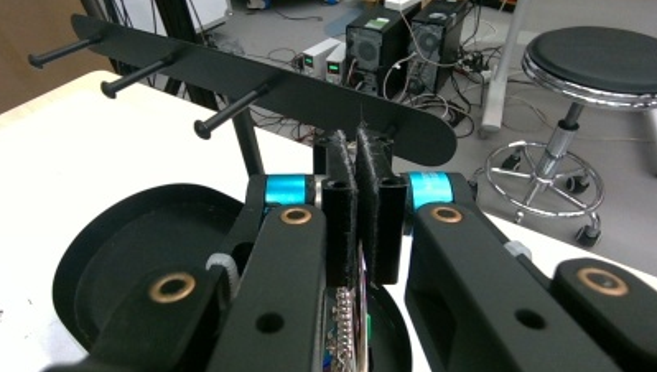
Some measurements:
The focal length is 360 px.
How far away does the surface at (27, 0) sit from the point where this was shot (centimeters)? Roughly 140.6 cm.
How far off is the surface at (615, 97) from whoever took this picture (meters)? I'd estimate 0.717 m.
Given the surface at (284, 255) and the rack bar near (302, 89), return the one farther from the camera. The rack bar near (302, 89), I'd say.
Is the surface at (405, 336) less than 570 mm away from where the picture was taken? Yes.
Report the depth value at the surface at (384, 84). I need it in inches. Somewhere near 60.3 in.
